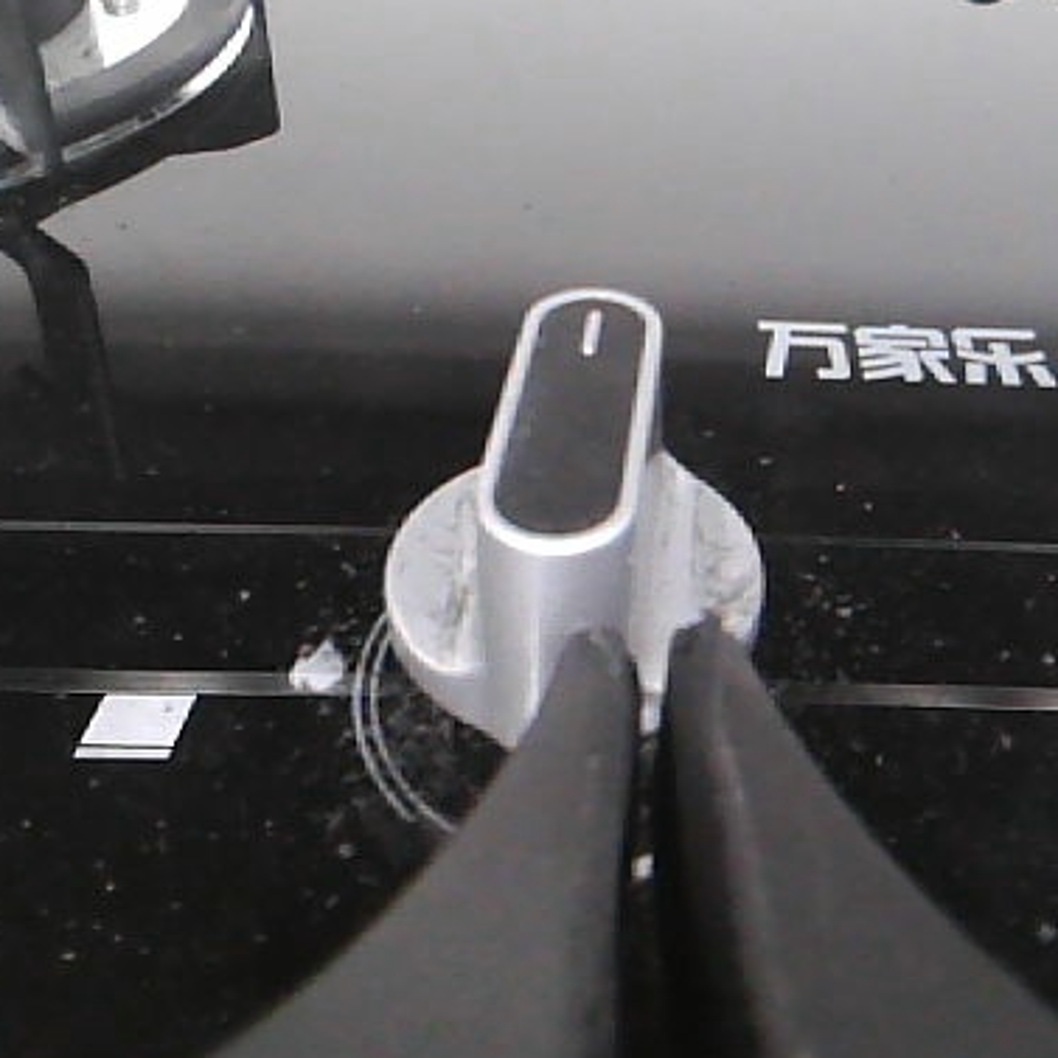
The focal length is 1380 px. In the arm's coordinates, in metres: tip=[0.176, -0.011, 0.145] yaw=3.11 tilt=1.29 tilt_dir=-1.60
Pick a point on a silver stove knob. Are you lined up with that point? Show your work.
Silver stove knob: pixel (573, 509)
Going straight down, the gripper lands at: (638, 998)
Gap right in the image ≈ -0.008 m
Gap up in the image ≈ 0.020 m
Image right, in the arm's axes = (cos(yaw), sin(yaw)) = (cos(3.11), sin(3.11)) = (-1.000, 0.032)
Image up, in the arm's axes = (-sin(yaw), cos(yaw)) = (-0.032, -1.000)
Move = gap right · image right + gap up · image up = -0.008 · (-1.000, 0.032) + 0.020 · (-0.032, -1.000) = (0.007, -0.020) m
New position = tip + move = (0.176, -0.011) + (0.007, -0.020) = (0.183, -0.031) m
Distance to move = √(0.007² + (-0.020)²) = 0.021 m
Lined up (within 0.02 m)? 0.021 ≥ 0.02, so no
